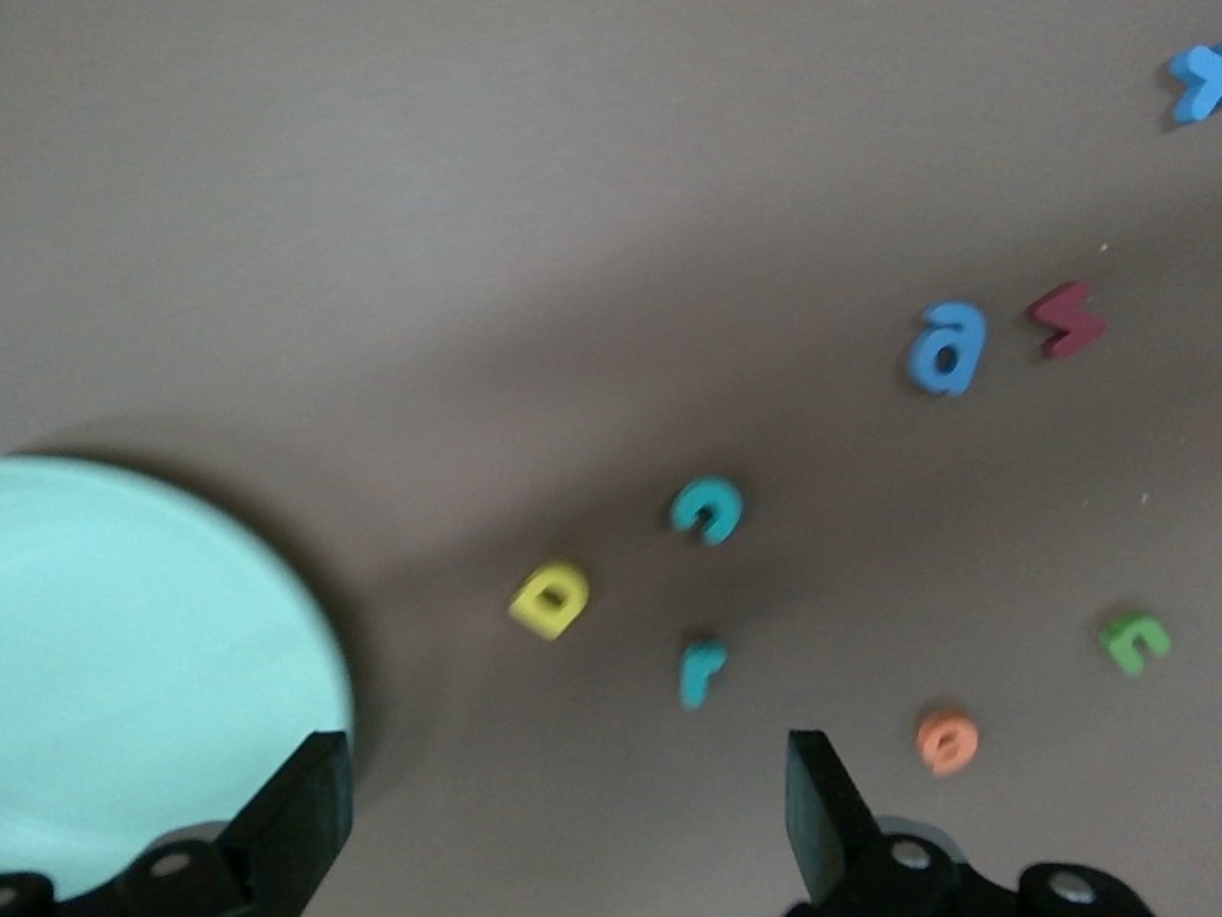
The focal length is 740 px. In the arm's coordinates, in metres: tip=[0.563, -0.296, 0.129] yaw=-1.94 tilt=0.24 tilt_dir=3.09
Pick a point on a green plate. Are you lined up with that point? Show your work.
Green plate: at (172, 660)
Where the gripper would land: (563, 518)
Error right in the picture ≈ -0.154 m
Error up in the picture ≈ -0.048 m
Picture right, in the arm's axes = (cos(yaw), sin(yaw)) = (cos(-1.94), sin(-1.94)) = (-0.361, -0.933)
Picture up, in the arm's axes = (-sin(yaw), cos(yaw)) = (0.933, -0.361)
Move = error right * picture right + error up * picture up = -0.154 * (-0.361, -0.933) + (-0.048) * (0.933, -0.361) = (0.011, 0.161) m
New position = tip + move = (0.563, -0.296) + (0.011, 0.161) = (0.574, -0.135) m
Length of the move = sqrt(0.011^2 + 0.161^2) = 0.161 m
Lined up (within 0.02 m)? 0.161 >= 0.02, so no
